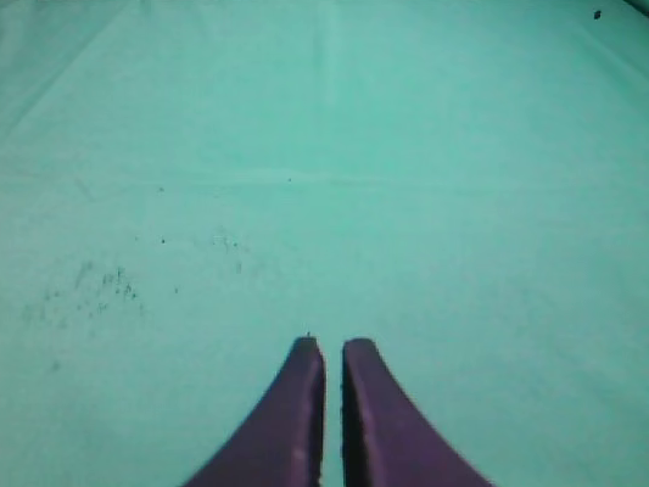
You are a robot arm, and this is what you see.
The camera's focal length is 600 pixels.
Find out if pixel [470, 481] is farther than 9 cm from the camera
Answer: no
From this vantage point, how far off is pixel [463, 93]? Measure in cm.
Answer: 47.0
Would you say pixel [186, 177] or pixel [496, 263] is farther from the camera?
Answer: pixel [186, 177]
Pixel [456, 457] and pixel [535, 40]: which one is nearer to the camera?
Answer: pixel [456, 457]
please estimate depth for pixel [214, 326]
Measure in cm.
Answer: 30.8
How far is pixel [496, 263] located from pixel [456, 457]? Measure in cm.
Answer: 26.4
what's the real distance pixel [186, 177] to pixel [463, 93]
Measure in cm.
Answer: 22.7
